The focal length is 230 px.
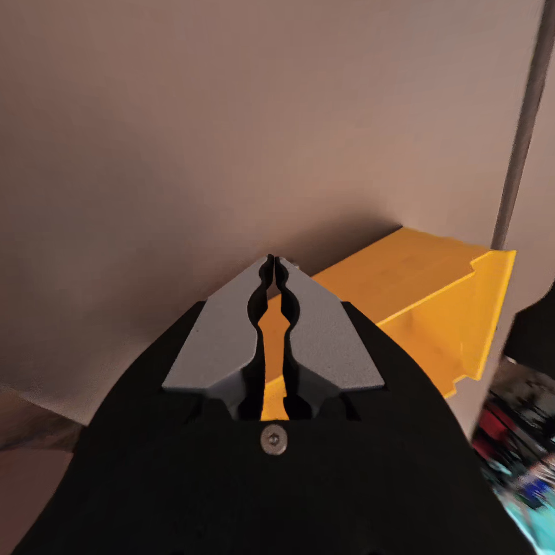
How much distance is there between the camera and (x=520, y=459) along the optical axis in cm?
281.3

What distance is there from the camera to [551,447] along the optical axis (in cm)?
249.7

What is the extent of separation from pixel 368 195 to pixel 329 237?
0.056 metres

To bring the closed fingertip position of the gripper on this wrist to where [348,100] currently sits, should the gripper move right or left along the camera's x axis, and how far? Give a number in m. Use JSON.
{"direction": "right", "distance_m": 0.058}

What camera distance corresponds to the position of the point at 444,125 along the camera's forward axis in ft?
0.718

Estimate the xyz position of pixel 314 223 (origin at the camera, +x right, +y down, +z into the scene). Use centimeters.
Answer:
(3.7, -5.4, 23.2)

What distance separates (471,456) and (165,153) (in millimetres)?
212

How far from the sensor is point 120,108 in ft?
0.488

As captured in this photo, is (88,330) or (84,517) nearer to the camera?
(84,517)

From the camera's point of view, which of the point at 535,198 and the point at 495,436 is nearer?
the point at 535,198

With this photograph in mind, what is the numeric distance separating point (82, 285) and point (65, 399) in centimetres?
15.0

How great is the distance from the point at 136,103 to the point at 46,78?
0.045 meters

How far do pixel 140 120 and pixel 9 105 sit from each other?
67 millimetres

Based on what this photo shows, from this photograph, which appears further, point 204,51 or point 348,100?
point 348,100

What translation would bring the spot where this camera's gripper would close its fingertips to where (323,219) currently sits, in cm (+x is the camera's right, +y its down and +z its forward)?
(4.7, -4.3, 8.0)

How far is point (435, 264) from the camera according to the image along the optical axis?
0.645 ft

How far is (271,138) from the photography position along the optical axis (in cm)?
18.2

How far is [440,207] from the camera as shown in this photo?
269mm

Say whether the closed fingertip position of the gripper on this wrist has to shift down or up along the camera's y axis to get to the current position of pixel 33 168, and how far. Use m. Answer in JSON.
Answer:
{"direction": "up", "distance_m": 0.056}

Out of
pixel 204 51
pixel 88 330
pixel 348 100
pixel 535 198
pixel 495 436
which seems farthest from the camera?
pixel 495 436

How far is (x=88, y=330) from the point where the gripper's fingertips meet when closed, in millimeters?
199

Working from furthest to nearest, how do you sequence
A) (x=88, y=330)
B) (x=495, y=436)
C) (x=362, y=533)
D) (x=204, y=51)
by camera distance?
(x=495, y=436) → (x=88, y=330) → (x=204, y=51) → (x=362, y=533)

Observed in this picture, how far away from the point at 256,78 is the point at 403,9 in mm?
117

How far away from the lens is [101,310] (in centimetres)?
21.2

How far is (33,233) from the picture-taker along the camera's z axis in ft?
0.552

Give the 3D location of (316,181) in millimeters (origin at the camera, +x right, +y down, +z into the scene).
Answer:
(36, -87, 211)

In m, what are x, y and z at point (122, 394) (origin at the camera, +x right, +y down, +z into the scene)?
(-0.042, 0.031, 0.062)
